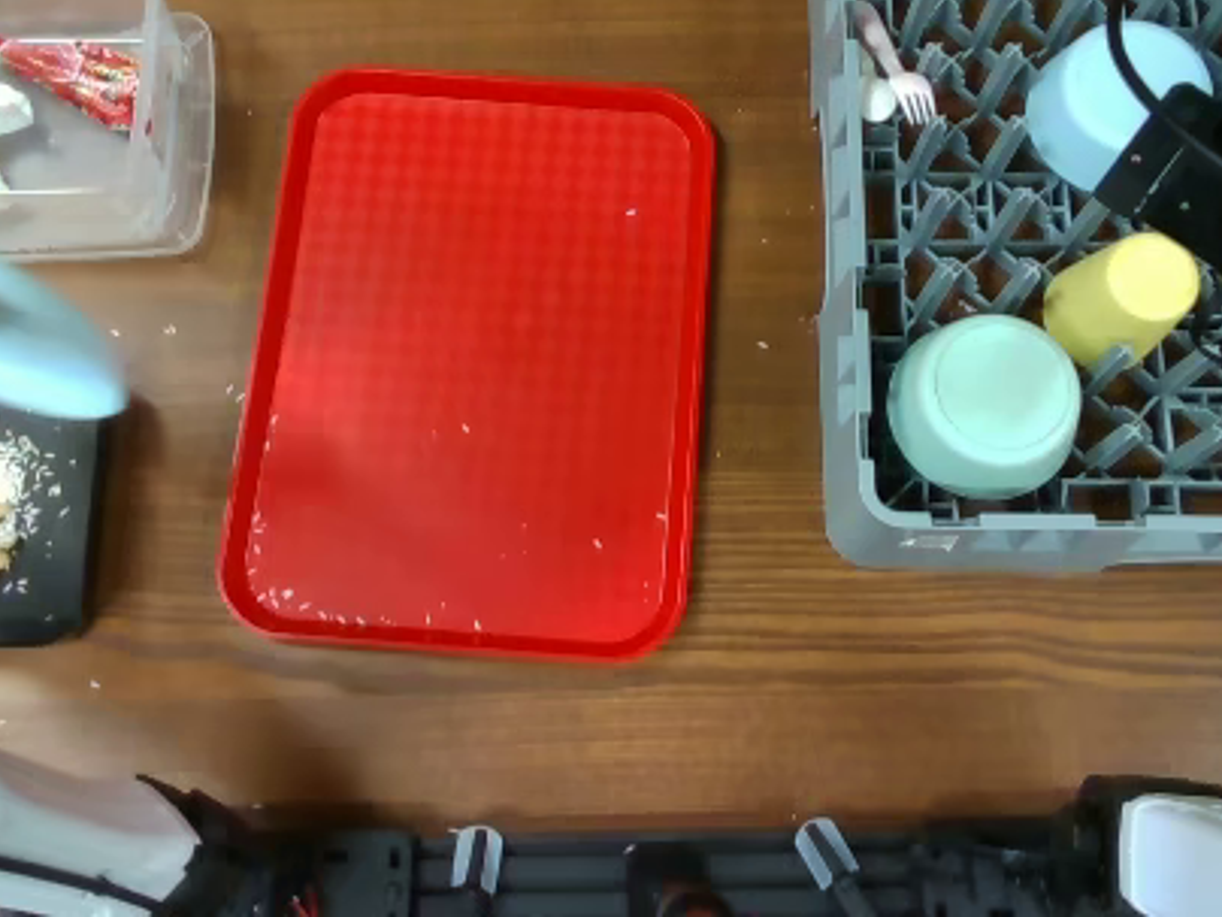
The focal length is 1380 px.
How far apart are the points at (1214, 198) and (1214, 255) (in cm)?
2.7
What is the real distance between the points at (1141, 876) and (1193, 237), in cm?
30.5
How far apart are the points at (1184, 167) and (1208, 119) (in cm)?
2.7
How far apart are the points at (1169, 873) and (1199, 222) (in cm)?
30.3
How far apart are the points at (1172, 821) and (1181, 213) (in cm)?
28.4
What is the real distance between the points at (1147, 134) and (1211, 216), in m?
0.051
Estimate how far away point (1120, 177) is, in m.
0.683
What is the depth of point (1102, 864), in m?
0.702
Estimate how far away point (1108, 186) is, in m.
0.685
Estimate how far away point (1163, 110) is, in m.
0.669
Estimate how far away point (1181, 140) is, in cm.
67.0
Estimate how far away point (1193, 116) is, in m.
0.668
